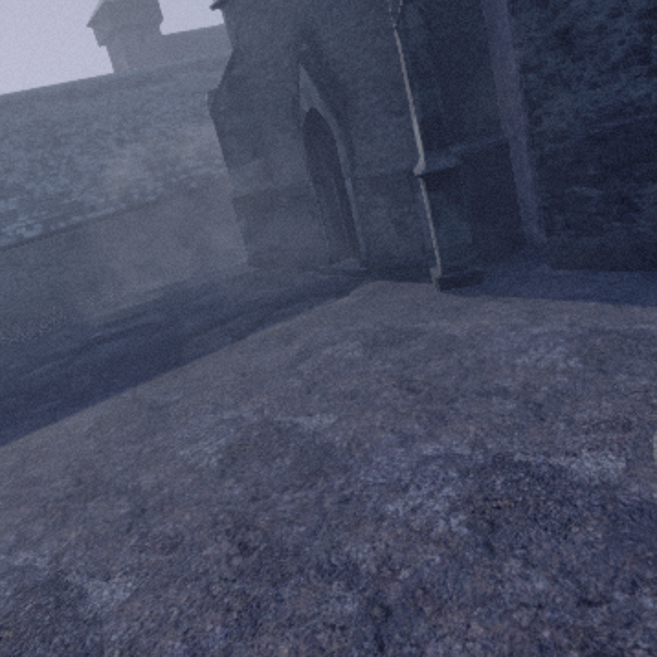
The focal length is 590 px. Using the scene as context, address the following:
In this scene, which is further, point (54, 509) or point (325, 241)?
point (325, 241)

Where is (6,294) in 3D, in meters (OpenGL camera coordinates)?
(-11.91, 1.26, -20.47)

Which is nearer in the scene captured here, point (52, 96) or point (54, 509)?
point (54, 509)

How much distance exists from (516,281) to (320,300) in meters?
4.28

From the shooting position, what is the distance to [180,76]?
29177 millimetres

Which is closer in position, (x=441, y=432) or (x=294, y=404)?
(x=441, y=432)

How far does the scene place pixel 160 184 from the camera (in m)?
23.7

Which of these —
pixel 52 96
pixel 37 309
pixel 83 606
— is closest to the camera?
pixel 83 606

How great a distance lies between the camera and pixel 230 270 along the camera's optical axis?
2003 cm

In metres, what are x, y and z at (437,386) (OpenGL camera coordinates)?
(1.41, -0.76, -8.05)

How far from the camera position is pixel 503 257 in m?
13.0

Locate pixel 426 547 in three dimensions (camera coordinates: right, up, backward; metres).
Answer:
(0.81, -1.87, -5.20)

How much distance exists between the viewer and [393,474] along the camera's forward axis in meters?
6.34

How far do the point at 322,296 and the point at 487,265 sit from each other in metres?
3.68

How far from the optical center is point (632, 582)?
14.6 ft

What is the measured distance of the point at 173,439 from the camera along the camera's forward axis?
836 centimetres

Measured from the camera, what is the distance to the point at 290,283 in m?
15.9

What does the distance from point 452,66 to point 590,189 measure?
3.88m

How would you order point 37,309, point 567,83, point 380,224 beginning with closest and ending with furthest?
point 567,83, point 380,224, point 37,309

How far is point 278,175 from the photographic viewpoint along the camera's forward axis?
16768mm

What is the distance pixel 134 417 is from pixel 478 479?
19.2 feet

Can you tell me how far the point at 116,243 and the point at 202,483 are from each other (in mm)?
17840

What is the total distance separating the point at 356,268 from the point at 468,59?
517 centimetres
